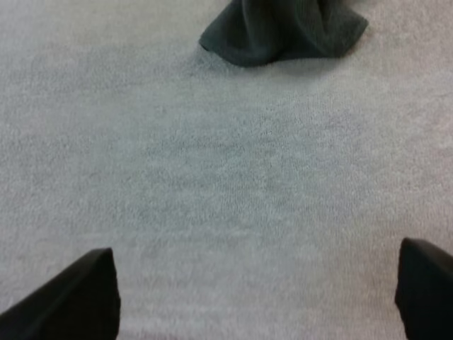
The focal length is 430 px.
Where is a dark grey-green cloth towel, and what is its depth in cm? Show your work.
Pixel: (255, 32)
Opposite edges: (203, 33), (362, 33)
Span in the image = 362 − 203 = 159 px
True span ≈ 15.5 cm
Depth = focal length × true span / span in the image = 430 × 15.5 / 159 = 41.9 cm
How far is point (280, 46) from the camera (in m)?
0.419
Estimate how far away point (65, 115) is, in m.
0.472
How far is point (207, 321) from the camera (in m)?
0.364
